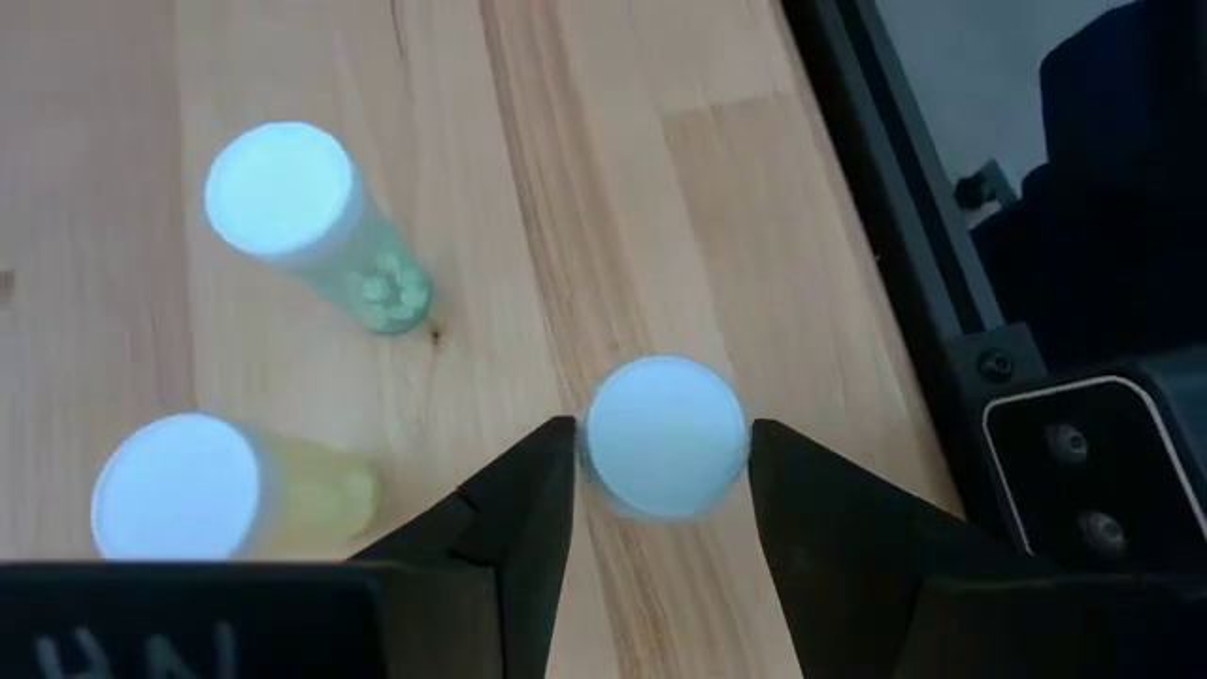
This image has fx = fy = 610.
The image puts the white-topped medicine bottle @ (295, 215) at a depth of 11 centimetres.
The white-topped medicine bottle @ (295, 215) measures 2 centimetres across.
